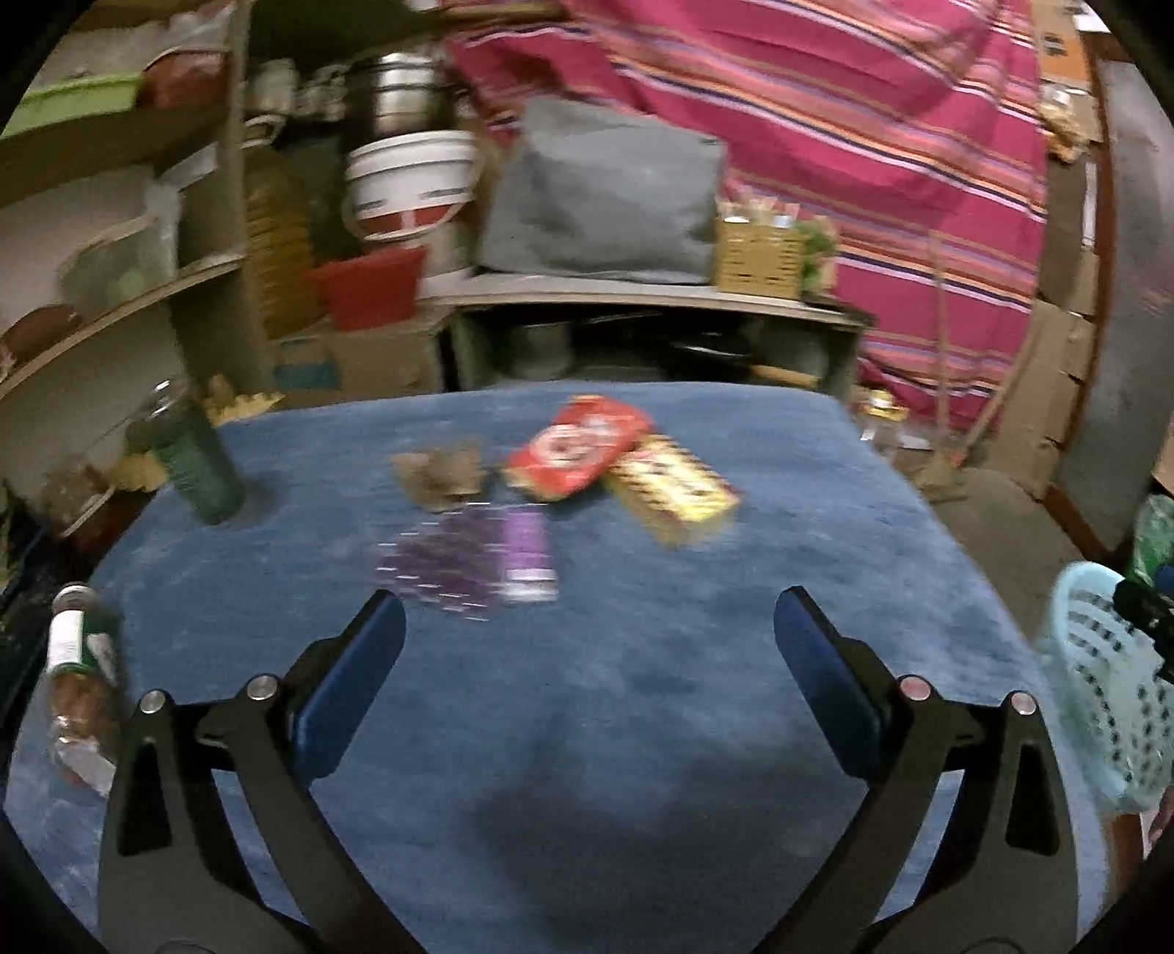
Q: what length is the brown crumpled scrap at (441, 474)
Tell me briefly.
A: Roughly 6.2 cm at its longest.
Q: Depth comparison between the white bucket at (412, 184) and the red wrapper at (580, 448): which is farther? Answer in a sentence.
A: My answer is the white bucket.
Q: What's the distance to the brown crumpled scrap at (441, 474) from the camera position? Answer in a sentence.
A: That's 28.6 cm.
